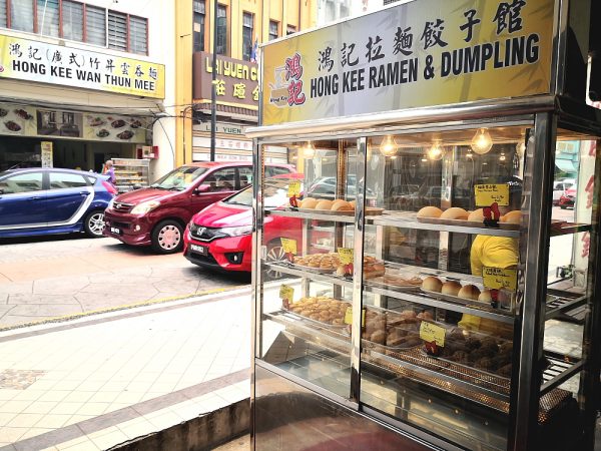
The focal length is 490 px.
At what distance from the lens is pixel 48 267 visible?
28.1 feet

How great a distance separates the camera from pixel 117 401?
143 inches

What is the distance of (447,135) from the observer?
2625mm

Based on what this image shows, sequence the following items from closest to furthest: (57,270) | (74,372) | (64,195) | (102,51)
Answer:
1. (74,372)
2. (57,270)
3. (64,195)
4. (102,51)

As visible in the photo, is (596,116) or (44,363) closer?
(596,116)

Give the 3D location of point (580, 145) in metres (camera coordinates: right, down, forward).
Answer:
(1.50, -0.43, 2.63)

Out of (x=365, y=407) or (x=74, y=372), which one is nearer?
(x=365, y=407)

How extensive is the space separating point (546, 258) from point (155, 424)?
263 cm

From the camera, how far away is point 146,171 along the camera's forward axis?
54.7 ft

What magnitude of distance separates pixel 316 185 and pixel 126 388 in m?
2.18

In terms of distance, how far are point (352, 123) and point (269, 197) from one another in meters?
0.90

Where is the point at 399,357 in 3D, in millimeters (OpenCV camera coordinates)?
(541, 723, 2686)

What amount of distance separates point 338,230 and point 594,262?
66.4 inches

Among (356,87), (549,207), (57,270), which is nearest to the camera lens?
(549,207)

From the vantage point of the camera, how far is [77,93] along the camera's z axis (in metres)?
16.6

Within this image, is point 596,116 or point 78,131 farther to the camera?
point 78,131

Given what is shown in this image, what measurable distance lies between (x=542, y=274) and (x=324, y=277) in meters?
1.34

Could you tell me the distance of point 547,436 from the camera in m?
2.42

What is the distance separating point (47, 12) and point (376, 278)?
17.0 m

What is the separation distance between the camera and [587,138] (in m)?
2.45

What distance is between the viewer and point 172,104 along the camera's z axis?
19.0 metres

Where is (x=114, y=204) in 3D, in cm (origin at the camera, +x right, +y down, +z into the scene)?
(-377, -42, 993)

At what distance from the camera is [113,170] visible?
576 inches
